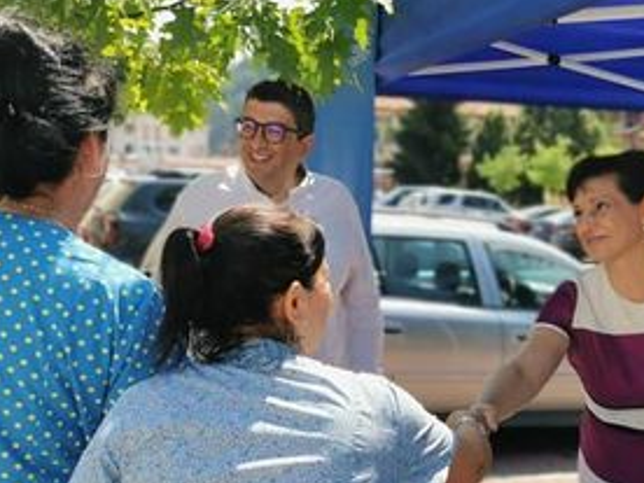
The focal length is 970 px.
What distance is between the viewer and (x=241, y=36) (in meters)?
3.00

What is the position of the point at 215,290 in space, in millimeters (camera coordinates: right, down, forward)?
(-151, 73, 1453)

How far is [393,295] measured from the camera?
6646mm

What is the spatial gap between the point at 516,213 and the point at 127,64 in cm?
2431

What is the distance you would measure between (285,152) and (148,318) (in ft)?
5.57

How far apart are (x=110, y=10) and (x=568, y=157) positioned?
116 feet

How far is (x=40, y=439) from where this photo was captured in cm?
162

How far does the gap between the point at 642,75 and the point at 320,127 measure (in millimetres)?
1837

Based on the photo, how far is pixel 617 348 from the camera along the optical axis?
7.93 feet

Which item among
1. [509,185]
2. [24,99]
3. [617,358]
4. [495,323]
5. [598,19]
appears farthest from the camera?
[509,185]

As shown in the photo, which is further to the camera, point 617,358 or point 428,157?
point 428,157

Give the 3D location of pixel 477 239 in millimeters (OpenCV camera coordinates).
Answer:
(1110, -22, 6905)

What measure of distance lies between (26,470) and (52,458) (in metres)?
0.04

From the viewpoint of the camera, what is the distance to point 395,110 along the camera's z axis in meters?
39.2

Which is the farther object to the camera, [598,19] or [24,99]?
[598,19]

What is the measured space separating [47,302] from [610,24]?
293cm

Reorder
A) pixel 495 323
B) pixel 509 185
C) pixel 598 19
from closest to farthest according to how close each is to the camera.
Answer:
pixel 598 19
pixel 495 323
pixel 509 185

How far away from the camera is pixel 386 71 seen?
3.76 m

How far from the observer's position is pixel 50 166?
5.47 feet

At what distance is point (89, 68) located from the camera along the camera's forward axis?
173 cm

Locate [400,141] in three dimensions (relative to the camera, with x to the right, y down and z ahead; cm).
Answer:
(315, -396, 3908)

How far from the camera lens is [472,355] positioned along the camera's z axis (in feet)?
21.4

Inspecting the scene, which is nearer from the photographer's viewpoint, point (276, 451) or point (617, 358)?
point (276, 451)
